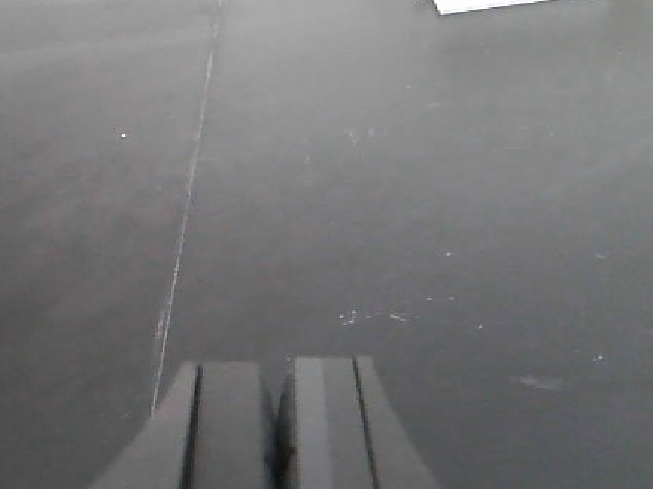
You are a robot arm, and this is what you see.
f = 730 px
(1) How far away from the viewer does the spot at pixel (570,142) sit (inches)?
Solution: About 16.5 in
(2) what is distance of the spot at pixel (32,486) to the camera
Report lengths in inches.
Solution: About 10.5 in
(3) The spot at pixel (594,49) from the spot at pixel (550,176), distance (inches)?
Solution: About 6.4 in
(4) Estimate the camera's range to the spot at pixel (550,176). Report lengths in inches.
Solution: About 15.5 in
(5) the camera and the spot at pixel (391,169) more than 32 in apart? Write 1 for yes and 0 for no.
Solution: 0
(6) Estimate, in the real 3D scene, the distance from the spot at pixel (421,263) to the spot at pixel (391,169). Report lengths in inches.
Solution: About 3.3 in
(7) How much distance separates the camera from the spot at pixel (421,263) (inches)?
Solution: About 13.7 in
